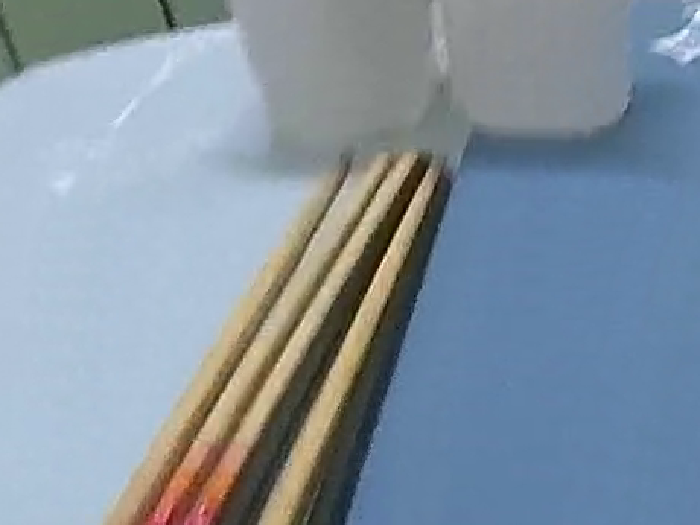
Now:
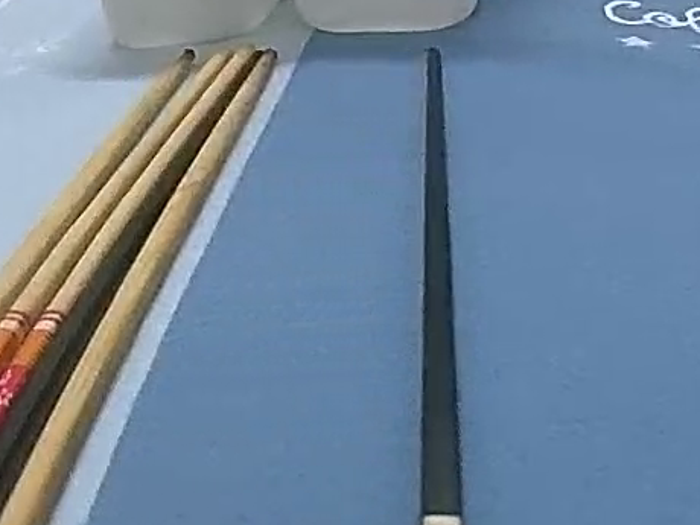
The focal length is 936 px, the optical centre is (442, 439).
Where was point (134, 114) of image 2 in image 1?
[300, 222]
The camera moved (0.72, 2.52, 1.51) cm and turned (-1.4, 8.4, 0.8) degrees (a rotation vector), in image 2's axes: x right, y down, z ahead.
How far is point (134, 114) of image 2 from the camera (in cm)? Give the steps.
Same point in image 1: (300, 222)
Lens distortion: too large to triangulate
Depth by eye ≈ 26.9 cm
